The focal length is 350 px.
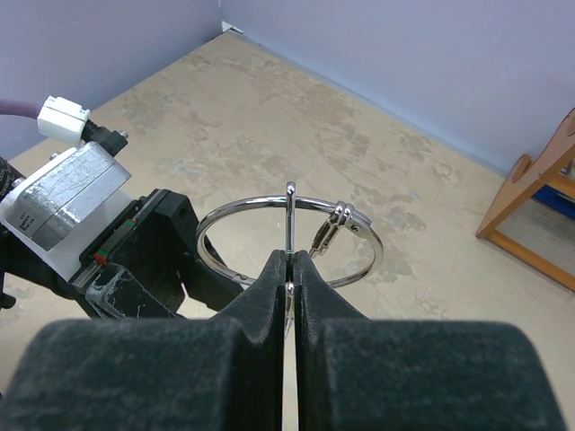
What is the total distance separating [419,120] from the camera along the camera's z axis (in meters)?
0.674

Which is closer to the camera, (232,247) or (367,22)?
(232,247)

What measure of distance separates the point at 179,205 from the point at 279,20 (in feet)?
2.181

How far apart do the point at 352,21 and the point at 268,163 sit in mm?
308

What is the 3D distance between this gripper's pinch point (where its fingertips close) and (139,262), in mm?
111

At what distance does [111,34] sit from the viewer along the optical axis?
642 millimetres

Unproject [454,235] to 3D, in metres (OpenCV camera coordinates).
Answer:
(0.247, 0.024, 0.541)

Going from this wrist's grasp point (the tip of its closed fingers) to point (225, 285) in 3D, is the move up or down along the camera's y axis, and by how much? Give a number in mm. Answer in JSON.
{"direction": "down", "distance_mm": 29}

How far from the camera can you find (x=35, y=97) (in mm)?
593

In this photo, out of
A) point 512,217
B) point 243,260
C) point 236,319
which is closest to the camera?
point 236,319

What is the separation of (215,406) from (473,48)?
65.0 cm

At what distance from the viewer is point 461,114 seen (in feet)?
2.045

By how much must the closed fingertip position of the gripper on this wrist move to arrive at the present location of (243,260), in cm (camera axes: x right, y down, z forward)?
(-6.9, 4.2, 35.2)

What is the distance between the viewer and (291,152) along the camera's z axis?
61.5 centimetres

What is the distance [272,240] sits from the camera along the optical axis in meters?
0.522

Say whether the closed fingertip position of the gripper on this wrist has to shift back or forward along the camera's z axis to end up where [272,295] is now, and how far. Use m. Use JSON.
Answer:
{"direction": "back", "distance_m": 0.056}

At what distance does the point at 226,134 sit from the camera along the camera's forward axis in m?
0.632

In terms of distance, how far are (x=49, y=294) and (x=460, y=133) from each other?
0.706 metres

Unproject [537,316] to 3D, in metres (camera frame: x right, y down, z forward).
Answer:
(0.335, 0.132, 0.478)

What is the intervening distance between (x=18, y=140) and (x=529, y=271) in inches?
33.69

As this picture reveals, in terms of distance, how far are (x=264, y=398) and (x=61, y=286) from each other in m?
0.219

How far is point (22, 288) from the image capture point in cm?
46.5

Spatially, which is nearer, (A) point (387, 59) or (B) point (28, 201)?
(B) point (28, 201)

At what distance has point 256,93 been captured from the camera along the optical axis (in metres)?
0.694

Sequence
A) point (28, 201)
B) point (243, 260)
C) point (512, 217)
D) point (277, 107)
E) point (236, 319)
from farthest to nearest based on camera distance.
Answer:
1. point (277, 107)
2. point (512, 217)
3. point (243, 260)
4. point (28, 201)
5. point (236, 319)

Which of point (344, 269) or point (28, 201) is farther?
point (344, 269)

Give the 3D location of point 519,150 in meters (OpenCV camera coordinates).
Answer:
(0.389, -0.120, 0.600)
